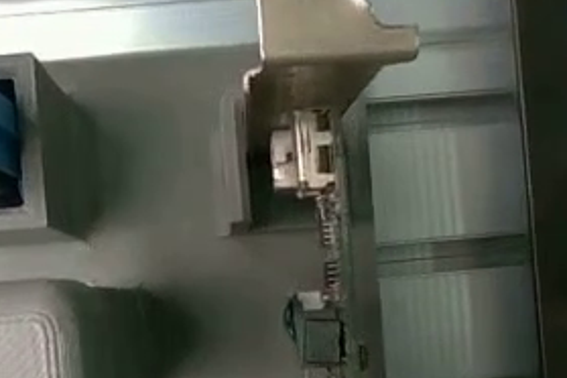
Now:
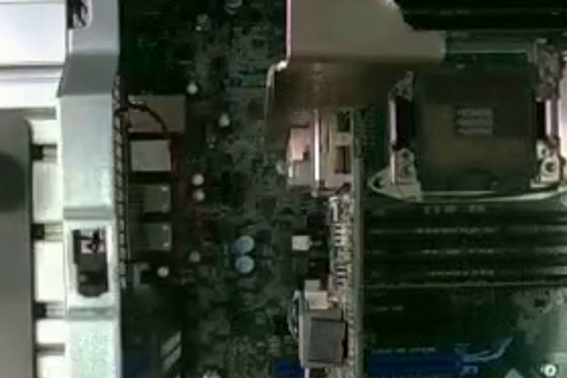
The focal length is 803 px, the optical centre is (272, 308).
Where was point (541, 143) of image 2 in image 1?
out of view
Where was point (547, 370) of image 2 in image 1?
out of view
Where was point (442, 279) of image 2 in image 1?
out of view
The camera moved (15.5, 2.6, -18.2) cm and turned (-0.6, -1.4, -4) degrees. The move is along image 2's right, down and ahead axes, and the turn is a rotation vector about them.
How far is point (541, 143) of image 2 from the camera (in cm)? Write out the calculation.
Match in image 1: out of view, so can't triangulate
Estimated depth ≈ 38.4 cm
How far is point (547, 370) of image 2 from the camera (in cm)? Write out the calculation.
Match in image 1: out of view, so can't triangulate
Estimated depth ≈ 39.1 cm
